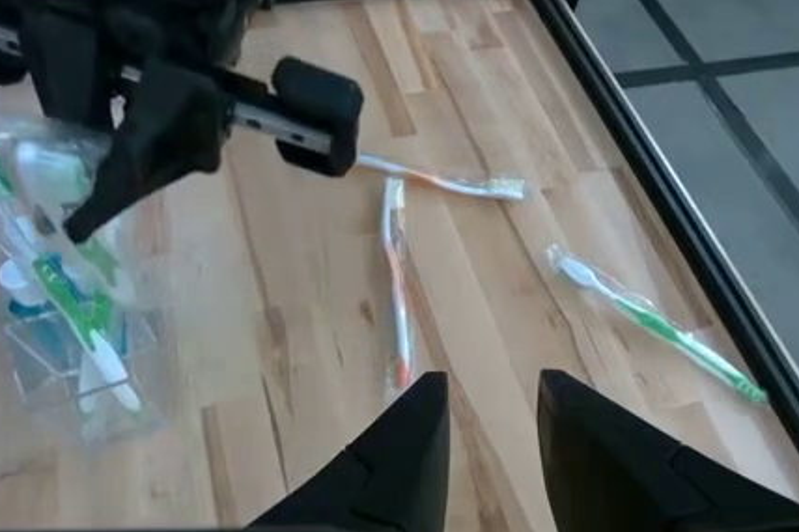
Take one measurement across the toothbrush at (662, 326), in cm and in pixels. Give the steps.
Physical size ≈ 19.9 cm
Endpoints: (548, 250), (765, 395)
Size in pixels = √((765 − 548)² + (395 − 250)²) = 261 px
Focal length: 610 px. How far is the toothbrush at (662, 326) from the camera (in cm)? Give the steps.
Distance = focal length × physical size / size in pixels = 610 × 19.9 / 261 = 46.5 cm
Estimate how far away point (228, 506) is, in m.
0.381
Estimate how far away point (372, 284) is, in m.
0.473
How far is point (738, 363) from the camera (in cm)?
47.8
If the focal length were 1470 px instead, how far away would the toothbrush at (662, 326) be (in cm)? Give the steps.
Distance = focal length × physical size / size in pixels = 1470 × 19.9 / 261 = 112.1 cm
